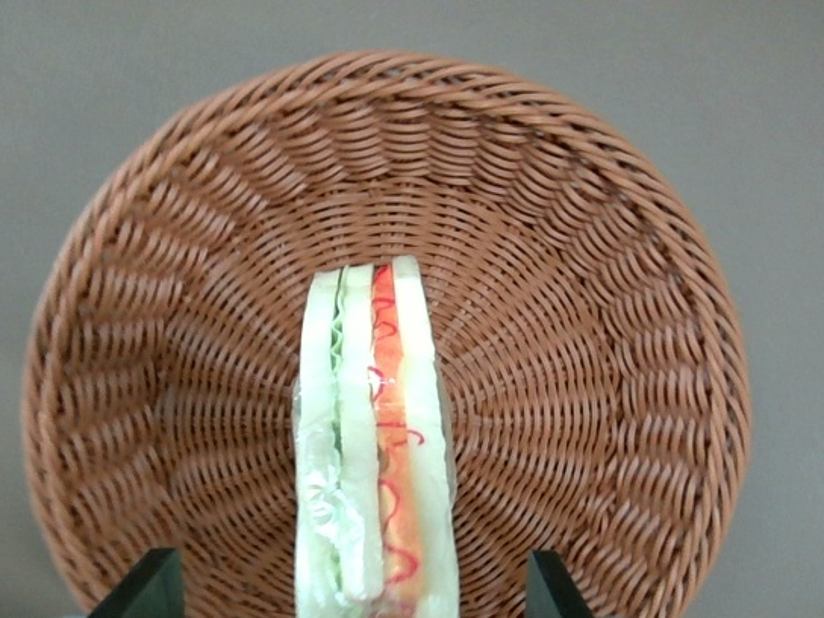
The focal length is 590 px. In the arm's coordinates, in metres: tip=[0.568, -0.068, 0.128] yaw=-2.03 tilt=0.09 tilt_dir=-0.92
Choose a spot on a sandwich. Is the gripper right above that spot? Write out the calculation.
Sandwich: at (373, 477)
Where the gripper would land: (360, 544)
Gap right in the image ≈ 0.004 m
Gap up in the image ≈ 0.017 m
Image right, in the arm's axes = (cos(yaw), sin(yaw)) = (cos(-2.03), sin(-2.03)) = (-0.443, -0.896)
Image up, in the arm's axes = (-sin(yaw), cos(yaw)) = (0.896, -0.443)
Move = gap right × image right + gap up × image up = 0.004 × (-0.443, -0.896) + 0.017 × (0.896, -0.443) = (0.013, -0.011) m
Target = tip + move = (0.568, -0.068) + (0.013, -0.011) = (0.581, -0.079) m
Length of the move = √(0.013² + (-0.011)²) = 0.017 m
Lined up (within 0.02 m)? 0.017 < 0.02, so yes
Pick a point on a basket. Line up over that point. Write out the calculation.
Basket: at (580, 303)
Where the gripper would land: (360, 544)
Gap right in the image ≈ 0.103 m
Gap up in the image ≈ 0.074 m
Image right, in the arm's axes = (cos(yaw), sin(yaw)) = (cos(-2.03), sin(-2.03)) = (-0.443, -0.896)
Image up, in the arm's axes = (-sin(yaw), cos(yaw)) = (0.896, -0.443)
Move = gap right × image right + gap up × image up = 0.103 × (-0.443, -0.896) + 0.074 × (0.896, -0.443) = (0.021, -0.125) m
Target = tip + move = (0.568, -0.068) + (0.021, -0.125) = (0.589, -0.193) m
Length of the move = √(0.021² + (-0.125)²) = 0.127 m
Lined up before moving (within 0.02 m)? 0.127 ≥ 0.02, so no
